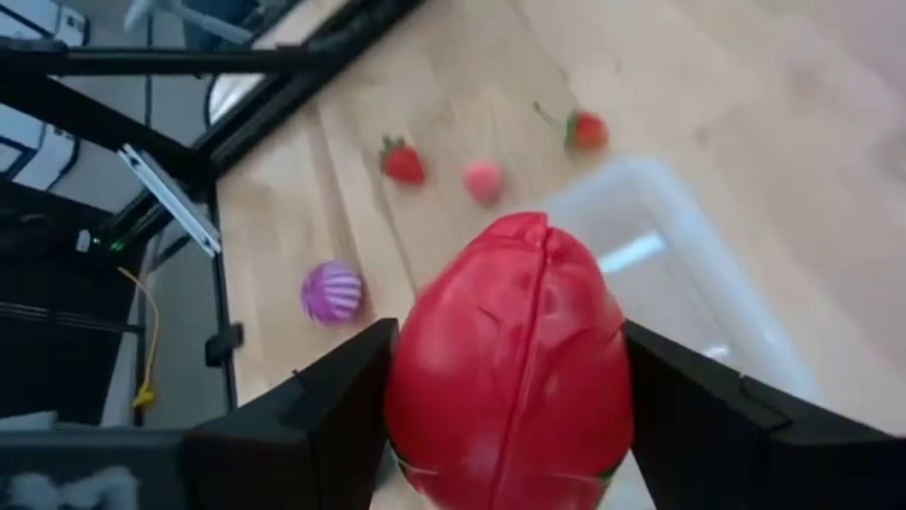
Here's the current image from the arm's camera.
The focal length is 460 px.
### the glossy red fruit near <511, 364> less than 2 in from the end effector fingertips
Yes

